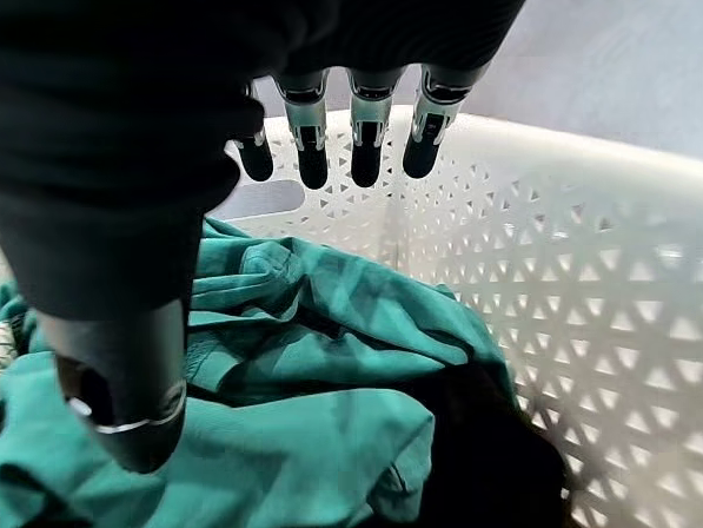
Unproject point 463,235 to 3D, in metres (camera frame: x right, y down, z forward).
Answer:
(0.064, -0.016, 0.216)

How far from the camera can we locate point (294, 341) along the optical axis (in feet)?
0.527

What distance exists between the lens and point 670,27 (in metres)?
0.301

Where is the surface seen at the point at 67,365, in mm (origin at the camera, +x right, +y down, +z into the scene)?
(-49, 18, 62)

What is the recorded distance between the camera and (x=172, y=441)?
3.23 inches

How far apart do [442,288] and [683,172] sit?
138 millimetres

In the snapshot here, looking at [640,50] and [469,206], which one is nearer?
[469,206]

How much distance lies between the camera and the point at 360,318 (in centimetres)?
17.5

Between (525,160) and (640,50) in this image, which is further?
(640,50)

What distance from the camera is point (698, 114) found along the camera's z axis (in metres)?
0.308

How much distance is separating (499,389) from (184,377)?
0.479 feet

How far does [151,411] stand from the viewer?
0.234ft

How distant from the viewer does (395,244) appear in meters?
0.287

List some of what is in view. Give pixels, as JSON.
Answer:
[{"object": "teal garment", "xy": [286, 371]}]

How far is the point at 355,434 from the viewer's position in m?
0.125

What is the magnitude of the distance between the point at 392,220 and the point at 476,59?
0.649 ft

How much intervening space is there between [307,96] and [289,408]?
10.6 cm

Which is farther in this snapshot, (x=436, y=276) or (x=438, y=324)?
(x=436, y=276)
